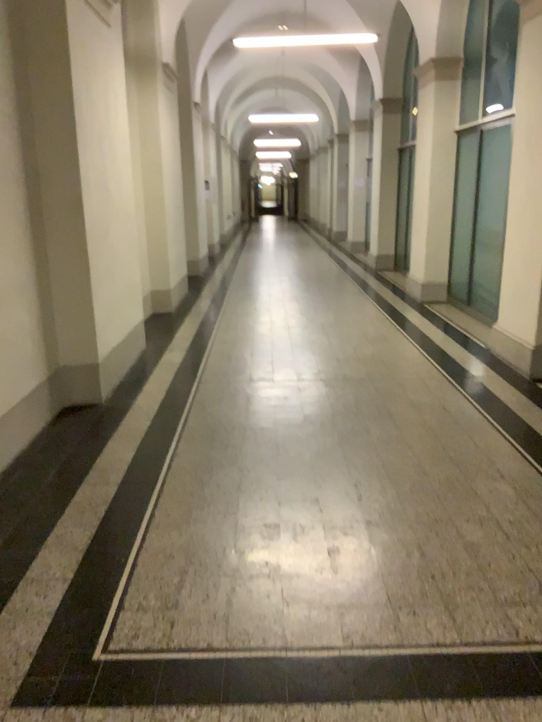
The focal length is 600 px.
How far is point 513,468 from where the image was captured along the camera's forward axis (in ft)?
10.9

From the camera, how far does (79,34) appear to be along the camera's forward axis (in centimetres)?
406

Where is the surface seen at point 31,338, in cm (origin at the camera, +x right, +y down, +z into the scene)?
(-147, -9, 370)

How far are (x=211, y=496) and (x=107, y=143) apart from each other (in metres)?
2.97

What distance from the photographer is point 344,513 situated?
2.90 m

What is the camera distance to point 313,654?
200 cm

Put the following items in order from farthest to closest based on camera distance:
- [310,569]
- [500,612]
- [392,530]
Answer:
[392,530]
[310,569]
[500,612]

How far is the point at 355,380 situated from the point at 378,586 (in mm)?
2570

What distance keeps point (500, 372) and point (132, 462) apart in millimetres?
3023

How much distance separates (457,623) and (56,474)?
223 cm

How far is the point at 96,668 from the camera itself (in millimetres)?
1968

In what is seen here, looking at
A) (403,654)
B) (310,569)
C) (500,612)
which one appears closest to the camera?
(403,654)

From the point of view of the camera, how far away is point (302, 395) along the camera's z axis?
4.53 metres

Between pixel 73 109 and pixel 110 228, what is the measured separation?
0.96 m

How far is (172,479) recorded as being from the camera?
3262 millimetres

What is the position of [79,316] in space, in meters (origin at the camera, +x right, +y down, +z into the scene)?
(-1.35, -0.26, 4.28)

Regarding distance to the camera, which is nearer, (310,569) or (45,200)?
(310,569)

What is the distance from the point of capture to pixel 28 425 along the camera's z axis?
12.1ft

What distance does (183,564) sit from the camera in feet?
8.24

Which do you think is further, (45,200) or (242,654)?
(45,200)

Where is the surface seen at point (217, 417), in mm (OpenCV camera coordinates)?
(-359, 441, 4133)

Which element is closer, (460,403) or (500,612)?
(500,612)

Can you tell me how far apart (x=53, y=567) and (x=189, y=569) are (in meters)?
0.56
